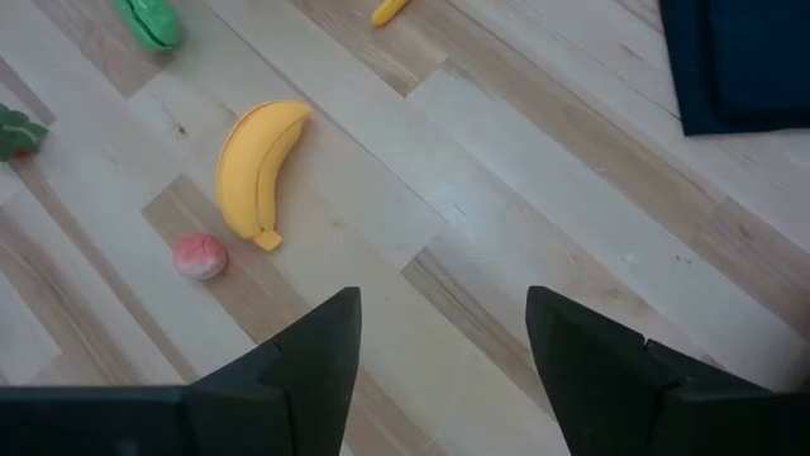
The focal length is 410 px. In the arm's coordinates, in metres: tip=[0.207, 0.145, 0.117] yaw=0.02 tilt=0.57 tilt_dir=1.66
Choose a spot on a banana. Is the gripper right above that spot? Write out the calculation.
Banana: at (266, 132)
Where the gripper would land: (433, 310)
Error right in the picture ≈ -0.100 m
Error up in the picture ≈ 0.104 m
Picture right, in the arm's axes = (cos(yaw), sin(yaw)) = (cos(0.02), sin(0.02)) = (1.000, 0.020)
Picture up, in the arm's axes = (-sin(yaw), cos(yaw)) = (-0.020, 1.000)
Move = error right × picture right + error up × picture up = -0.100 × (1.000, 0.020) + 0.104 × (-0.020, 1.000) = (-0.102, 0.102) m
Goal = tip + move = (0.207, 0.145) + (-0.102, 0.102) = (0.105, 0.247) m
Length of the move = √((-0.102)² + 0.102²) = 0.144 m
Lined up (within 0.02 m)? 0.144 ≥ 0.02, so no
